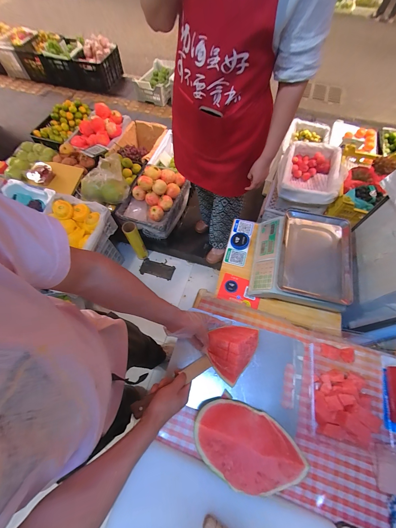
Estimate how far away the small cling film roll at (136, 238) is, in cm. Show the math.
Endpoints: (125, 222), (146, 258)
Physical size ~ 29.5 cm
Size in the image = sqrt((146 - 125)**2 + (258 - 222)**2) = 42 px
Focal length ~ 220 px
Depth = focal length * physical size / size in the image = 220 * 29.5 / 42 = 154.5 cm
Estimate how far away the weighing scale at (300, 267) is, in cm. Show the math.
Endpoints: (252, 261), (352, 261)
Physical size ~ 36.8 cm
Size in the image = 352 - 252 = 100 px
Depth = focal length * physical size / size in the image = 220 * 36.8 / 100 = 81.0 cm
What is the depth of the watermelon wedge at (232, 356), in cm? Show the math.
Endpoints: (232, 325), (232, 386)
Physical size ~ 15.2 cm
Size in the image = 386 - 325 = 61 px
Depth = focal length * physical size / size in the image = 220 * 15.2 / 61 = 54.8 cm
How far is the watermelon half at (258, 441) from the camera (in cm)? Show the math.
Endpoints: (203, 404), (287, 488)
Physical size ~ 25.1 cm
Size in the image = sqrt((287 - 203)**2 + (488 - 404)**2) = 119 px
Depth = focal length * physical size / size in the image = 220 * 25.1 / 119 = 46.4 cm
